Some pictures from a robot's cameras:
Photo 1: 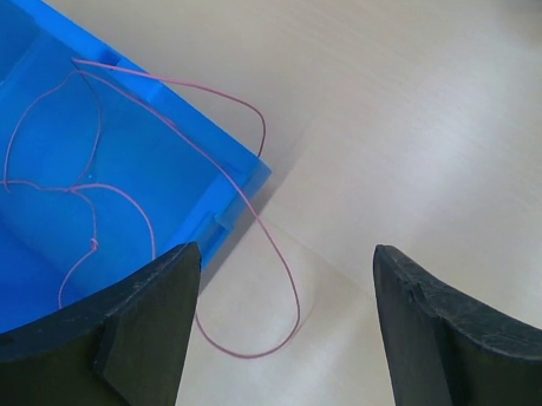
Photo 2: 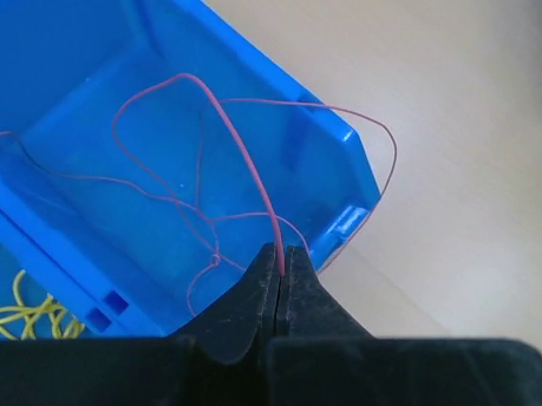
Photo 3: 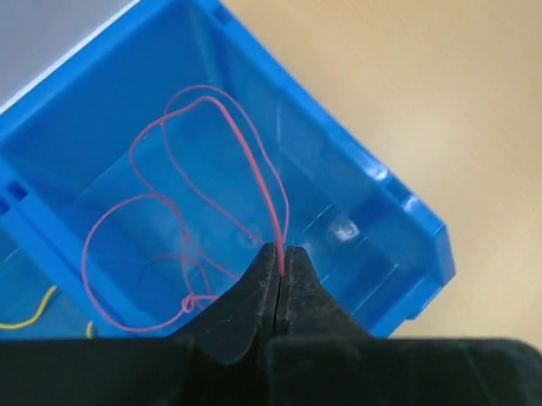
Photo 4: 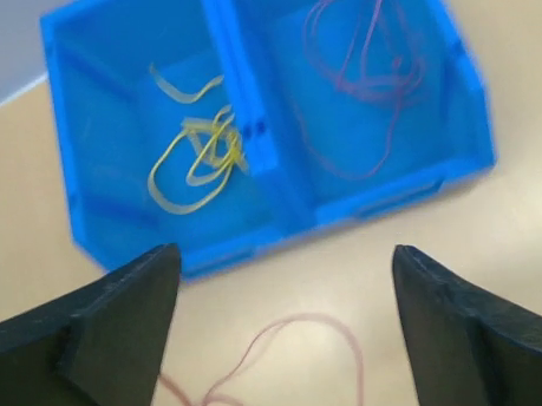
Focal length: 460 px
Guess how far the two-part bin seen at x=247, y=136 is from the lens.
About 32.2 centimetres
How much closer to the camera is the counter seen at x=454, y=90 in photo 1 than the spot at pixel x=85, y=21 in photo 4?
11.6 centimetres
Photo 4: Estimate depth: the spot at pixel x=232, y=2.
About 35.0 centimetres
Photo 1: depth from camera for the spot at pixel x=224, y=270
About 30.0 centimetres
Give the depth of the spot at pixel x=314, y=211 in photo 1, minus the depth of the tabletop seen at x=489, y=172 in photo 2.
-6.6 centimetres
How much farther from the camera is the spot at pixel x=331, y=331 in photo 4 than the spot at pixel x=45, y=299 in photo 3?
5.3 centimetres
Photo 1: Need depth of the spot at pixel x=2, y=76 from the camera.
About 35.6 centimetres
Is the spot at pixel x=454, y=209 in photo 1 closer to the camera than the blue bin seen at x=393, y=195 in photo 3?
No
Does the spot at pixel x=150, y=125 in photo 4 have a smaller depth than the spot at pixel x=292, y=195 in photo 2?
No
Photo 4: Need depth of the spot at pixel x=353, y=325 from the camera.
About 37.8 centimetres
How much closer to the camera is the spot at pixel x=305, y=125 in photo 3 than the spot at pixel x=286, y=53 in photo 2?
11.2 centimetres
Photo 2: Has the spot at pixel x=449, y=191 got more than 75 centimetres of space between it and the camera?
No
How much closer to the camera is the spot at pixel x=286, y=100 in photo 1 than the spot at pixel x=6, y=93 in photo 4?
23.4 centimetres
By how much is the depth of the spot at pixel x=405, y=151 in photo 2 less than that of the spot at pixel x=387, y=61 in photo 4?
5.5 centimetres
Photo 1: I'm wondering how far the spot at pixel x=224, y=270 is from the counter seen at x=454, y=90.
About 18.6 centimetres
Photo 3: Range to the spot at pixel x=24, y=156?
About 26.4 centimetres
